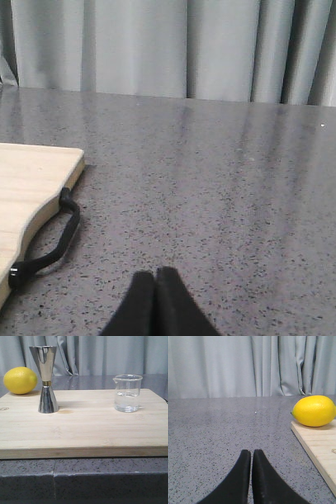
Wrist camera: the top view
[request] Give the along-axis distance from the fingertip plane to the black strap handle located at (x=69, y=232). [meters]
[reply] 0.147 meters.
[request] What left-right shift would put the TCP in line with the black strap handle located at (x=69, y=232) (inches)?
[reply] 2.3 inches to the left, roughly.
